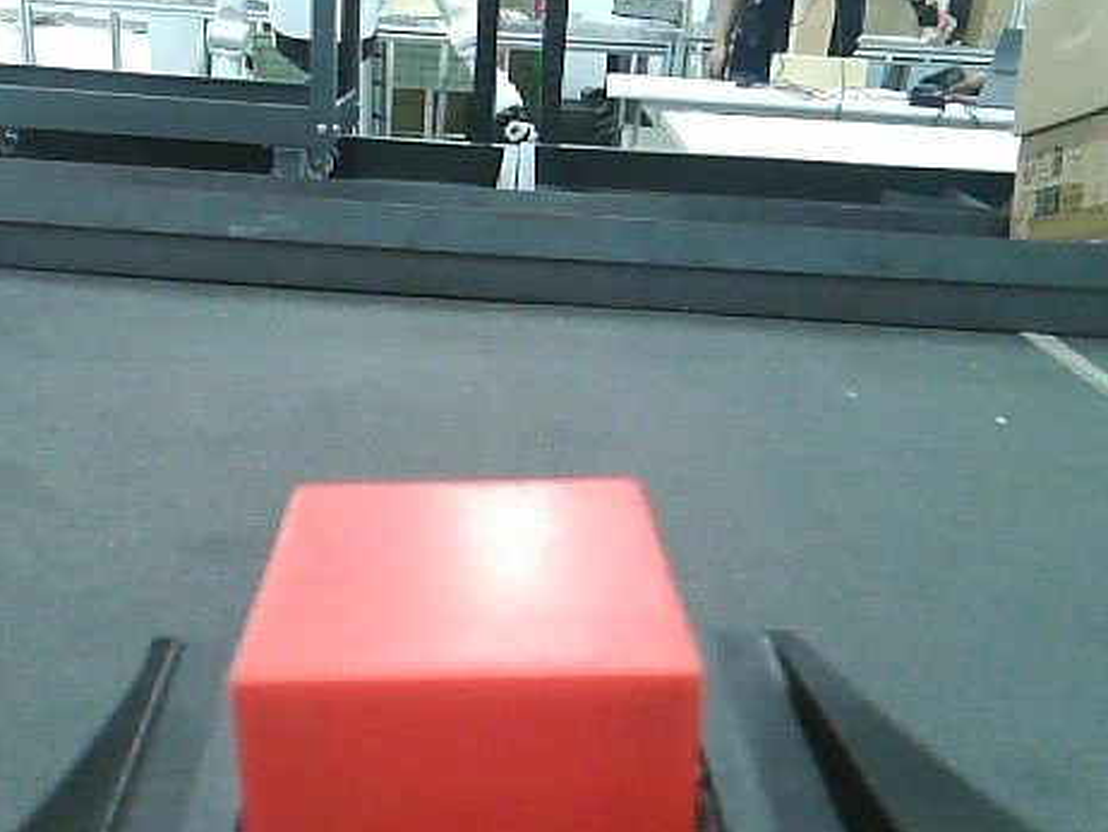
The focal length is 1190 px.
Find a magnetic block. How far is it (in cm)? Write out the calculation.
Pixel: (464, 742)
Edges: (236, 742), (699, 742)
Span in the image = 699 - 236 = 463 px
Actual span ≈ 3.3 cm
Depth = focal length · actual span / span in the image = 1190 · 3.3 / 463 = 8.5 cm
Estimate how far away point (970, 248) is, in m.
0.953
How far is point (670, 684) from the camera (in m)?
0.083
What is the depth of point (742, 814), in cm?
9.1
